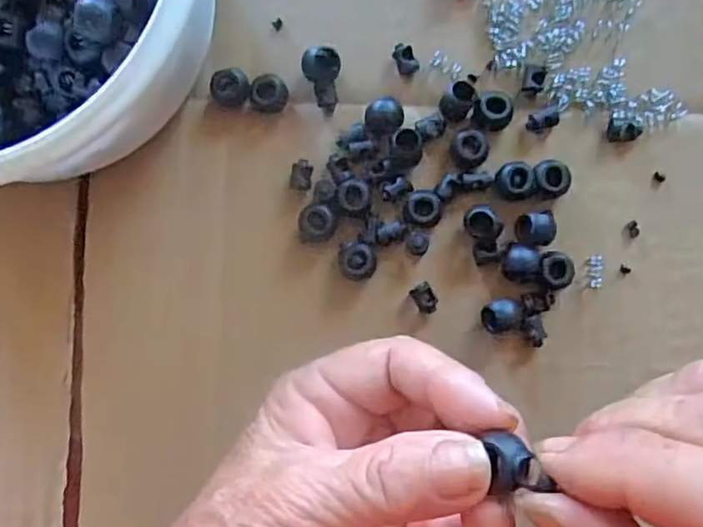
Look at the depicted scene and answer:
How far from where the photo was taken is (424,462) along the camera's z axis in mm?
166

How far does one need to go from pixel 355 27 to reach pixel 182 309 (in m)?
0.139

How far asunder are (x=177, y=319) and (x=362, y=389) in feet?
0.355

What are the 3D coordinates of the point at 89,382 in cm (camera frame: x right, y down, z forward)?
(-11.1, 5.0, 27.8)

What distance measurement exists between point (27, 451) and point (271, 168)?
15.7 centimetres

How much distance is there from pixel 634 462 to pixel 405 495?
5.5cm

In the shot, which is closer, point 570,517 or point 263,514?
point 570,517

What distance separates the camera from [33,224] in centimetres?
27.5

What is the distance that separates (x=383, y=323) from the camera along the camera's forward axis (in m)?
0.270

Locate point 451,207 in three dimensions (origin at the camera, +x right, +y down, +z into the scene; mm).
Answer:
(41, -23, 269)

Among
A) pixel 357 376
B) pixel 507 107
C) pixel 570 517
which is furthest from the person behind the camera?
pixel 507 107

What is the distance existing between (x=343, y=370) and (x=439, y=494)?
5.5 cm

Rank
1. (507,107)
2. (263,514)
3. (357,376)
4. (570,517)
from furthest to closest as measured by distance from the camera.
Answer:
(507,107)
(357,376)
(263,514)
(570,517)

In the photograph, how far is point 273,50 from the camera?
272mm

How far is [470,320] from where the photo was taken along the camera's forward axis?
10.54 inches

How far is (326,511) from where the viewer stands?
17.3cm

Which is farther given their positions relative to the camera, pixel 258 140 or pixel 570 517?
pixel 258 140

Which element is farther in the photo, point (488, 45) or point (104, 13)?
point (488, 45)

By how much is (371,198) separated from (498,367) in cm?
8.6

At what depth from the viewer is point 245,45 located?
0.270 metres

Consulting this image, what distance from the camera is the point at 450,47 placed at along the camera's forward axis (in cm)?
27.0

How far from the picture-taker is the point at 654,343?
0.863ft

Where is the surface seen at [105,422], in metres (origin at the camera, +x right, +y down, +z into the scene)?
(-0.104, 0.067, 0.277)
